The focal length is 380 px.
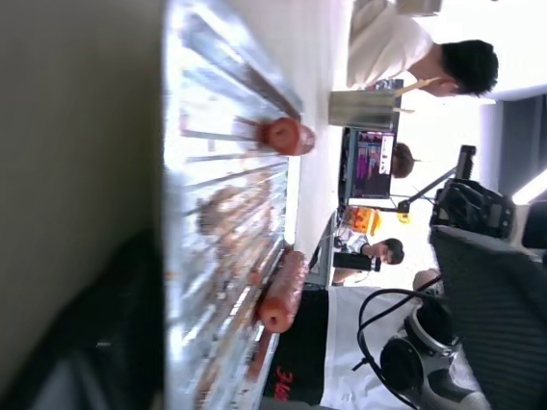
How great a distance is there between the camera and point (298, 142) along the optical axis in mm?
146

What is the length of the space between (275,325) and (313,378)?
2.729ft

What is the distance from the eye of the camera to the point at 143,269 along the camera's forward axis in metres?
0.066

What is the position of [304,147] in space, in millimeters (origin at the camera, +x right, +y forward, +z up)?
(13, 161, 24)

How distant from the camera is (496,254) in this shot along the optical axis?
72mm

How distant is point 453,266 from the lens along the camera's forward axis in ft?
0.290

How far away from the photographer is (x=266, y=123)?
5.90 inches

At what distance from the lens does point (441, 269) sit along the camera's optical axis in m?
0.096

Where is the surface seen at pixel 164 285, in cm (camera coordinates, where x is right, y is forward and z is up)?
(-1.9, 6.7, -1.4)

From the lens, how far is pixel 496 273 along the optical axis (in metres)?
0.070

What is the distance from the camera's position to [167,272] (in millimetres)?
65

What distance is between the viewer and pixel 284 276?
181 mm

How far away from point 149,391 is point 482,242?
0.073m

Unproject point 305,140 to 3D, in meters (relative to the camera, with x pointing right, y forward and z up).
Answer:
(0.013, 0.156, 0.026)
